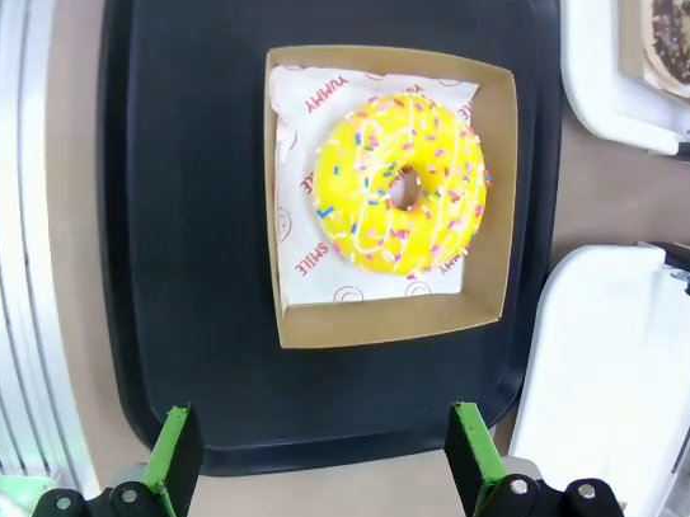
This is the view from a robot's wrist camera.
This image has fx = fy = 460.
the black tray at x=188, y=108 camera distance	21.8 cm
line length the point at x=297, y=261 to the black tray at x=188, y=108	10.0 cm
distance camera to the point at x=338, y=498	29.9 cm
